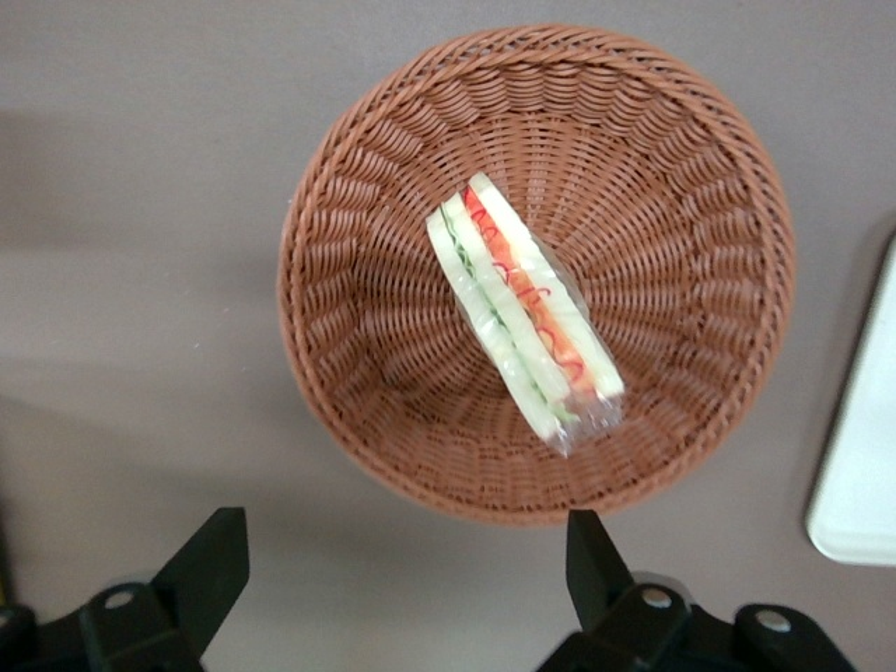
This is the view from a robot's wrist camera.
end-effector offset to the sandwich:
right 4.7 centimeters, up 5.0 centimeters, forward 11.6 centimeters
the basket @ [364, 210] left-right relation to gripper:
left
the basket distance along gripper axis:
19.2 centimeters
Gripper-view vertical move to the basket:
up
